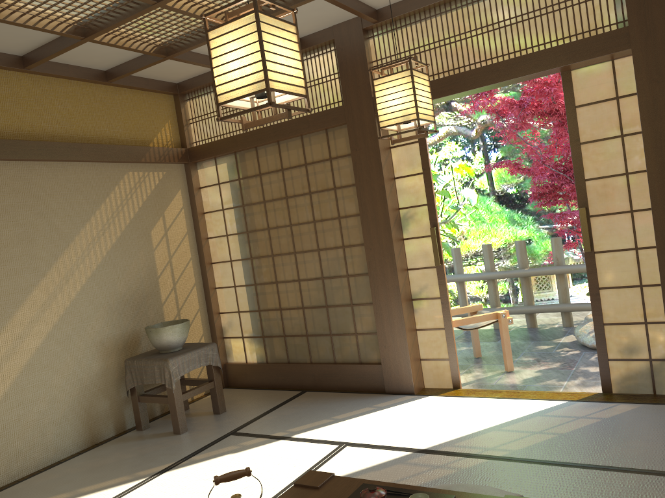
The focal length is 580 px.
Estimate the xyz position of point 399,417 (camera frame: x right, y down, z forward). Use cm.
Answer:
(48, 119, 408)

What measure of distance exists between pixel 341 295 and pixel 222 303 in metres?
1.39

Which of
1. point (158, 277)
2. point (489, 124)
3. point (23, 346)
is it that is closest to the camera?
point (23, 346)

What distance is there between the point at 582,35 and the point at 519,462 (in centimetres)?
268

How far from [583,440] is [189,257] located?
3748 millimetres

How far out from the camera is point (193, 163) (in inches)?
221

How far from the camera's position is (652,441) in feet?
10.2

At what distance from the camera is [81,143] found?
15.1ft

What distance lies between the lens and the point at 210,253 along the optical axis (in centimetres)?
567

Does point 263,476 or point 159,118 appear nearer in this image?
point 263,476

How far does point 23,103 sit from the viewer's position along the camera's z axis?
169 inches

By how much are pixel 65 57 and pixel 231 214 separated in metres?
1.91

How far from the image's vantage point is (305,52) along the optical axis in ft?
15.9

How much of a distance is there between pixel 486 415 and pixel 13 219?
360cm

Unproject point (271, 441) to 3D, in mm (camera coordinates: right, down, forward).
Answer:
(-420, 1331, 3981)

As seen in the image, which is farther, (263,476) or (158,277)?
(158,277)

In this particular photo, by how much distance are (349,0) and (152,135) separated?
2.31m

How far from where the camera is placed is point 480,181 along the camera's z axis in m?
10.2

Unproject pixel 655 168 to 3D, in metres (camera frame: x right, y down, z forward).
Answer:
(1.98, -0.49, 3.52)

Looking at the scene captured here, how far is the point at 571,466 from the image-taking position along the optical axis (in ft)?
9.77

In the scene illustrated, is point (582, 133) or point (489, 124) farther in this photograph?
point (489, 124)

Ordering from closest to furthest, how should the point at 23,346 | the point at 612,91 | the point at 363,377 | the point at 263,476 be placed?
the point at 263,476 < the point at 612,91 < the point at 23,346 < the point at 363,377

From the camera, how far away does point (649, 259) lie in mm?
3776
